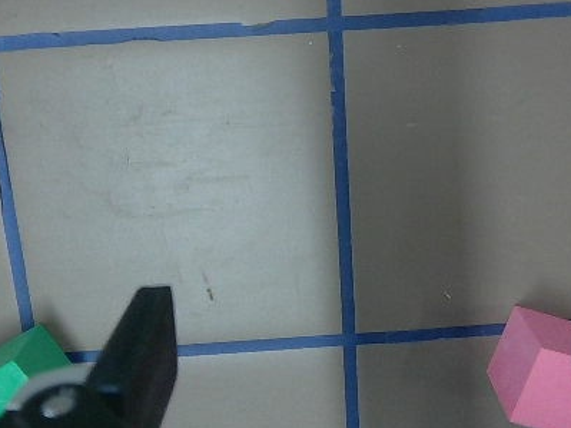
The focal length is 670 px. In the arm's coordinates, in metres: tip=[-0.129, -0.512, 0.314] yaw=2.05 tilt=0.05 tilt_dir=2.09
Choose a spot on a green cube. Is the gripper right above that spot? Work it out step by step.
Green cube: pixel (30, 354)
Going straight down, the gripper lands at: (332, 97)
Offset right in the picture: about -0.217 m
Offset up in the picture: about -0.176 m
Picture right, in the arm's axes = (cos(yaw), sin(yaw)) = (cos(2.05), sin(2.05)) = (-0.461, 0.887)
Picture up, in the arm's axes = (-sin(yaw), cos(yaw)) = (-0.887, -0.461)
Move = offset right * picture right + offset up * picture up = -0.217 * (-0.461, 0.887) + (-0.176) * (-0.887, -0.461) = (0.256, -0.111) m
Target = tip + move = (-0.129, -0.512) + (0.256, -0.111) = (0.127, -0.623) m
Length of the move = sqrt(0.256^2 + (-0.111)^2) = 0.279 m
Lined up (within 0.02 m)? 0.279 >= 0.02, so no
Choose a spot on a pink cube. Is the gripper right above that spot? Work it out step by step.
Pink cube: pixel (541, 394)
Going straight down, the gripper lands at: (332, 97)
Offset right in the picture: about 0.138 m
Offset up in the picture: about -0.200 m
Picture right, in the arm's axes = (cos(yaw), sin(yaw)) = (cos(2.05), sin(2.05)) = (-0.461, 0.887)
Picture up, in the arm's axes = (-sin(yaw), cos(yaw)) = (-0.887, -0.461)
Move = offset right * picture right + offset up * picture up = 0.138 * (-0.461, 0.887) + (-0.200) * (-0.887, -0.461) = (0.114, 0.215) m
Target = tip + move = (-0.129, -0.512) + (0.114, 0.215) = (-0.015, -0.297) m
Length of the move = sqrt(0.114^2 + 0.215^2) = 0.243 m
Lined up (within 0.02 m)? 0.243 >= 0.02, so no
